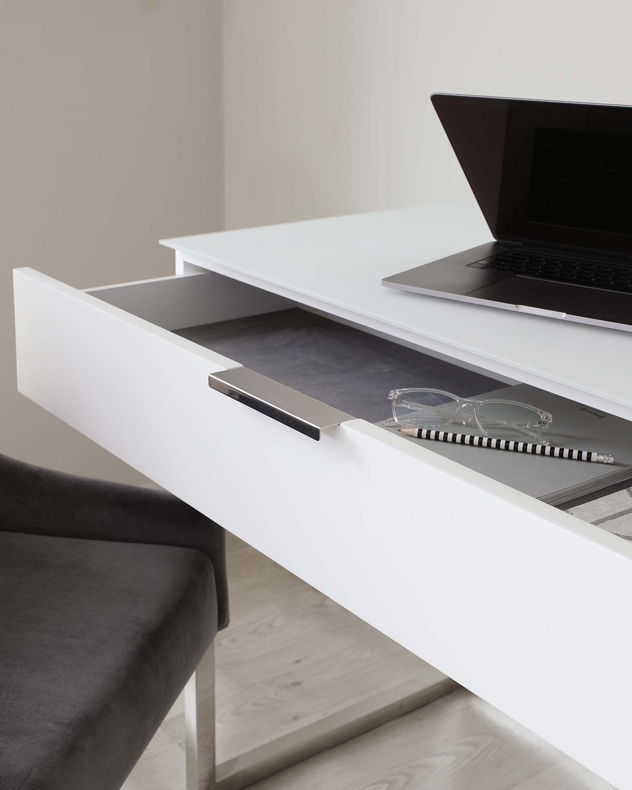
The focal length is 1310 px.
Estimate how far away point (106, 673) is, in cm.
121.7
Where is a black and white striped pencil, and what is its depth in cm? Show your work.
Location: (509, 446)
Edges: (398, 428), (613, 460)
Apparent size = sqrt((613 - 398)^2 + (460 - 428)^2) = 217 px
Physical size: about 17.5 cm
Depth = focal length * physical size / apparent size = 1310 * 17.5 / 217 = 105.6 cm
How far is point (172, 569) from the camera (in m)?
1.39
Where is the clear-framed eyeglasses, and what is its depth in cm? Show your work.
Location: (468, 414)
Edges: (392, 405), (548, 425)
Apparent size = sqrt((548 - 392)^2 + (425 - 405)^2) = 157 px
Physical size: about 13.4 cm
Depth = focal length * physical size / apparent size = 1310 * 13.4 / 157 = 111.8 cm
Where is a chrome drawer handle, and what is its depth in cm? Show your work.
Location: (276, 400)
Edges: (210, 374), (338, 424)
Apparent size = sqrt((338 - 210)^2 + (424 - 374)^2) = 137 px
Physical size: about 10.3 cm
Depth = focal length * physical size / apparent size = 1310 * 10.3 / 137 = 98.5 cm
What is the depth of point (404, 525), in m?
0.92
